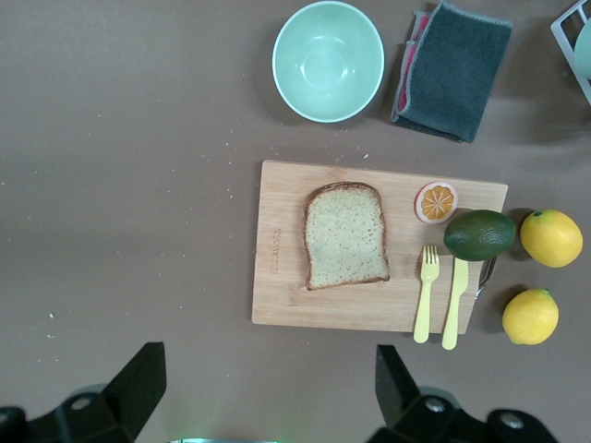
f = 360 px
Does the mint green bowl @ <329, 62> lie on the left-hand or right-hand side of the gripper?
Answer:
right
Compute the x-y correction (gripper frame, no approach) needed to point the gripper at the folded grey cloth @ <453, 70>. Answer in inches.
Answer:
7.8 inches to the right, 8.2 inches up
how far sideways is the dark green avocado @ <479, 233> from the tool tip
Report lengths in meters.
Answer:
0.234 meters to the right
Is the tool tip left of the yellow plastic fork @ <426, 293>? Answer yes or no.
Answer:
yes
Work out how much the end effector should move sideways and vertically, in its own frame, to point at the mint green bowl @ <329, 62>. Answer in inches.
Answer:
2.0 inches to the right, 8.5 inches up
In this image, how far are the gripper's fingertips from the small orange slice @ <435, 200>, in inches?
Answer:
14.7 inches
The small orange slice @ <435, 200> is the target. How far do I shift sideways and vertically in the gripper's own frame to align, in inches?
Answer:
7.7 inches to the right, 2.1 inches up
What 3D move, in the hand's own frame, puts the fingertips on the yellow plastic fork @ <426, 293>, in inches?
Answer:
7.9 inches to the right, 3.3 inches down, 13.5 inches forward
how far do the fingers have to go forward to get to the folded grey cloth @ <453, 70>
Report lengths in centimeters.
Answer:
28.0 centimeters
